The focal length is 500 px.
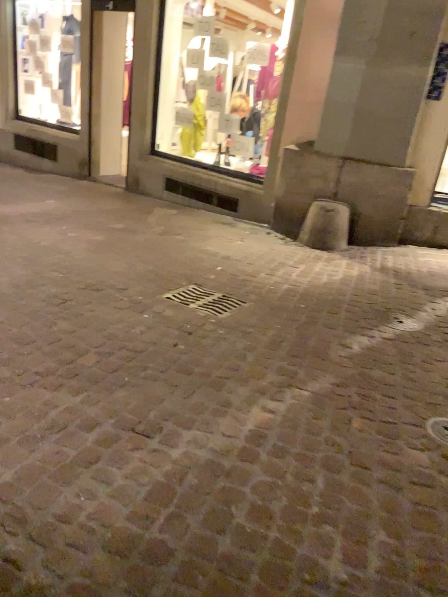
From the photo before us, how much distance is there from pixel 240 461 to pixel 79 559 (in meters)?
0.66

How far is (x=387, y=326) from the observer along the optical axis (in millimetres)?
3109

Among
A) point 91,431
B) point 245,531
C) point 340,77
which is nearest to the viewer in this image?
point 245,531

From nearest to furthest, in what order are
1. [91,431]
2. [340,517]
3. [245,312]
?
[340,517] < [91,431] < [245,312]

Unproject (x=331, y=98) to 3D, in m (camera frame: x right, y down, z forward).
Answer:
(1.00, -1.79, 4.59)

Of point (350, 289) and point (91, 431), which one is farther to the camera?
point (350, 289)

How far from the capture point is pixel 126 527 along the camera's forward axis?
4.93 feet

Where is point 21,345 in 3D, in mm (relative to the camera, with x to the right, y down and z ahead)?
(-1018, 268, 2506)

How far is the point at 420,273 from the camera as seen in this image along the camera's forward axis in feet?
13.4

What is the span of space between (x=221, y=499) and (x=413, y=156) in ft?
12.5

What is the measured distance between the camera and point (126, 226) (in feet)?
16.0

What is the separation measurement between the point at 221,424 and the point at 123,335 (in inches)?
35.7

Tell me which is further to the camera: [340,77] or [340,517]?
[340,77]

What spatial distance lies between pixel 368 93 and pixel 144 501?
12.9 ft

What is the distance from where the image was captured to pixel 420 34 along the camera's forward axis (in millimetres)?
4074

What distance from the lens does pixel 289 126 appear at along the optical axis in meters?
4.94

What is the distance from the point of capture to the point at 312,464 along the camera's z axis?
1.86 m

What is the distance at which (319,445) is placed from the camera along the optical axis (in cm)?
197

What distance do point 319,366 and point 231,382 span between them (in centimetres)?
52

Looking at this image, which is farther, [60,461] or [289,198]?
[289,198]

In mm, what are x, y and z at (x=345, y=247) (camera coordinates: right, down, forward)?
(1124, -412, 4574)

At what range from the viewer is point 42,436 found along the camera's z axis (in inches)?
73.8

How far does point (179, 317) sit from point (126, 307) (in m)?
0.34
